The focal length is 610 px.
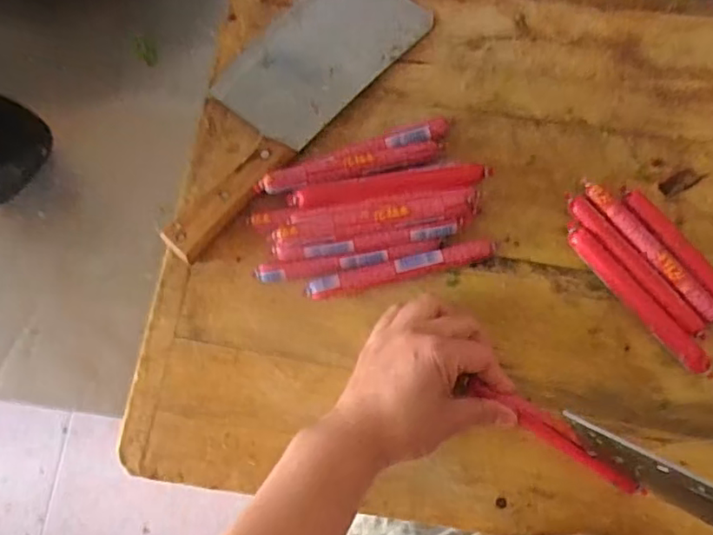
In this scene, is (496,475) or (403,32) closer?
(496,475)

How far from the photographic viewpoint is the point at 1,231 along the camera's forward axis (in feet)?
1.776

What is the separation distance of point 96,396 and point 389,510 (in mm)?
246

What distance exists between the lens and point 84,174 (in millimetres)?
551

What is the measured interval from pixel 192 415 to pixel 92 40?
381mm

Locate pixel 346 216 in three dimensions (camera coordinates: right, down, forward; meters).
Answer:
(-0.007, -0.035, 0.425)

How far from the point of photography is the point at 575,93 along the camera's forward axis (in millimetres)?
484

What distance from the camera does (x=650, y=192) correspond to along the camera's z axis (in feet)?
1.513

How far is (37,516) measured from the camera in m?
1.276

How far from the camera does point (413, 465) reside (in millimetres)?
417

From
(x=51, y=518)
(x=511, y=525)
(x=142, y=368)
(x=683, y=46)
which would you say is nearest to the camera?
(x=511, y=525)

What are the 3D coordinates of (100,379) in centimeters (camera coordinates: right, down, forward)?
(-20.1, 8.8, 49.5)

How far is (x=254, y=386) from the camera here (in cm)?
43.6

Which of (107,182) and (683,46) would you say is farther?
(107,182)

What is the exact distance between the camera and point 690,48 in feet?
1.602

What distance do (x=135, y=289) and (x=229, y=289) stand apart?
0.354ft

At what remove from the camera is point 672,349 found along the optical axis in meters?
0.419

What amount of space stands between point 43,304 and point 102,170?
124 mm

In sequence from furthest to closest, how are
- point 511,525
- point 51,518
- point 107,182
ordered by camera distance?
point 51,518
point 107,182
point 511,525

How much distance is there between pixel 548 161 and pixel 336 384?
0.780 feet

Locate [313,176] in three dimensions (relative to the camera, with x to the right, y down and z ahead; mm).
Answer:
(-32, -67, 451)

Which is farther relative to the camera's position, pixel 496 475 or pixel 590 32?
pixel 590 32

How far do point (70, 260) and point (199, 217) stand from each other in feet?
0.488
